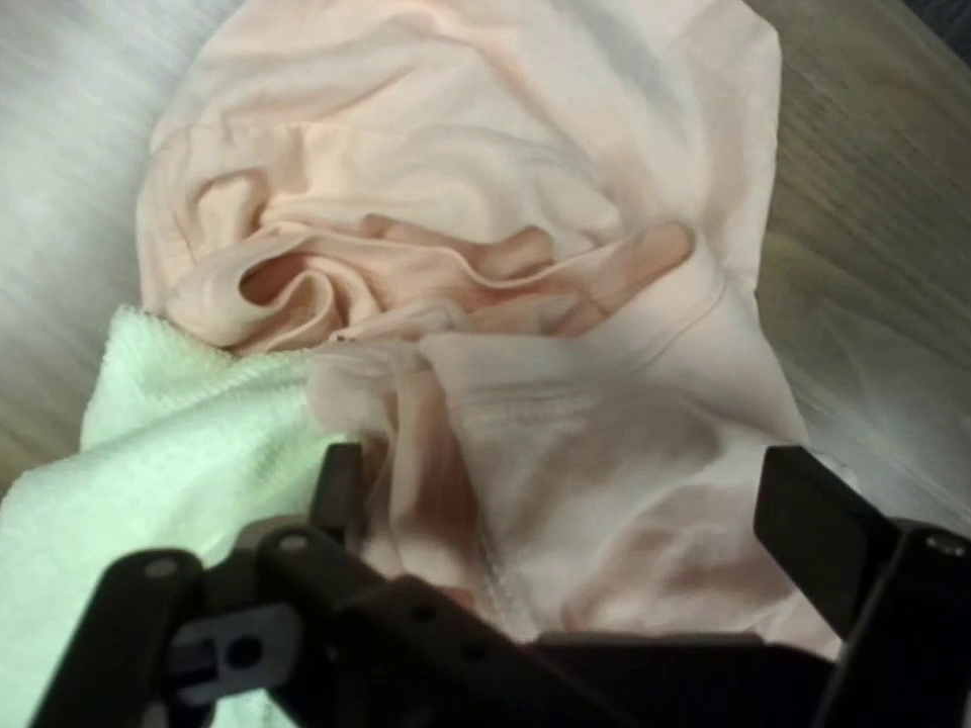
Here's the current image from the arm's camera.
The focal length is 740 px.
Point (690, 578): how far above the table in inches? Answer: about 3 inches
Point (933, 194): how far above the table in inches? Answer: about 0 inches
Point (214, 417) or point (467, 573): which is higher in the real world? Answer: point (467, 573)
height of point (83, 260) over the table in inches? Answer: about 0 inches
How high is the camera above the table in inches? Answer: about 9 inches
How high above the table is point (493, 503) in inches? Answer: about 3 inches
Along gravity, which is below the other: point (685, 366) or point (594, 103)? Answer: point (594, 103)
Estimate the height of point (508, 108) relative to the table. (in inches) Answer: about 1 inch
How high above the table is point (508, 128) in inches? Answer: about 1 inch
